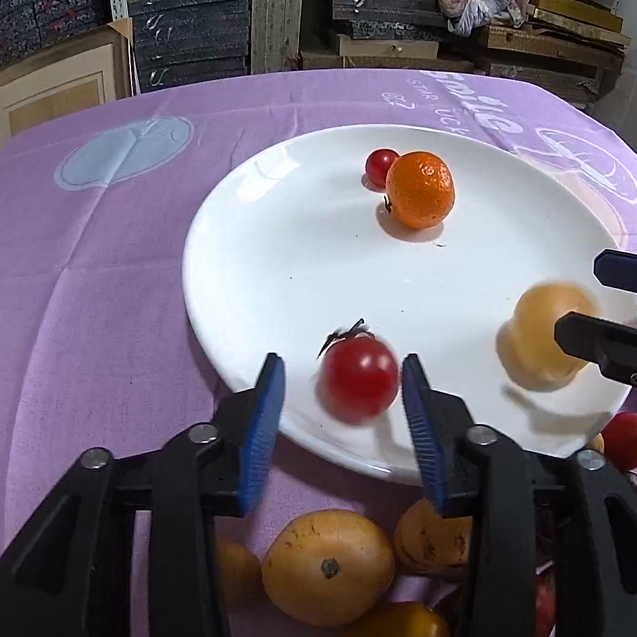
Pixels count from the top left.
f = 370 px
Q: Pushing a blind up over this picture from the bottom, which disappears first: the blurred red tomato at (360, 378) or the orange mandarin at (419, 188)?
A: The blurred red tomato.
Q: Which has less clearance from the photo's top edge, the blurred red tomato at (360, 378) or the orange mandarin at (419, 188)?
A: The orange mandarin.
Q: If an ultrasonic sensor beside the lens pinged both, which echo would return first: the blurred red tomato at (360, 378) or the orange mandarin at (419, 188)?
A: The blurred red tomato.
